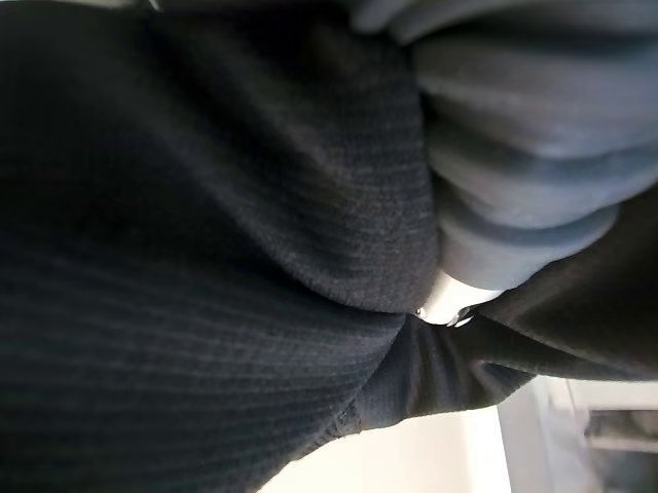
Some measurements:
Q1. Quick one: the spot at (481, 75) or the spot at (538, 266), which is farther out from the camera?
A1. spot at (538, 266)

Q2. Depth of the spot at (643, 249) from the viewer in millimetres?
A2. 78

Q3. Given 100 millimetres, is the spot at (240, 104) nearer the camera than that?
A3. Yep.

Q4. Checking: how far is the spot at (611, 268) from my camera right now in millimetres?
A4. 85

